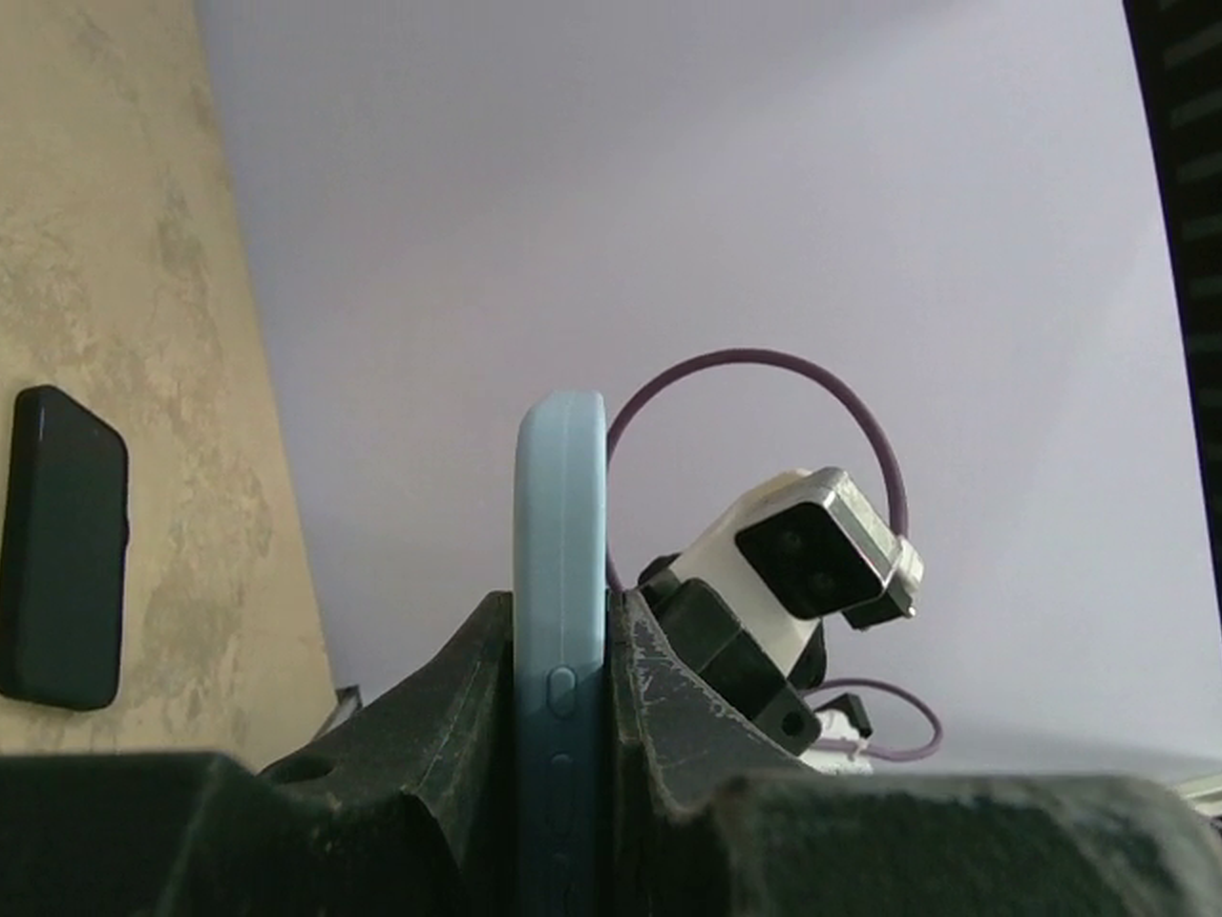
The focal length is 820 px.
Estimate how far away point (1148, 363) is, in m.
0.853
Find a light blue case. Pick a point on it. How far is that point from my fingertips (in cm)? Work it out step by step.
Where the fingertips would meet: pixel (568, 605), depth ≈ 14.8 cm
Light blue case: pixel (562, 428), depth ≈ 10.7 cm
Ahead = object depth − fingertip depth = 10.7 − 14.8 = -4.1 cm
Right of the fingertips ≈ 0.1 cm
Down from the fingertips ≈ -3.0 cm
Total distance = √(ahead² + right² + down²) = √((-4.1)² + 0.1² + (-3.0)²) = 5.1 cm
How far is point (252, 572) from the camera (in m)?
0.640
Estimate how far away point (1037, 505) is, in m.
0.855
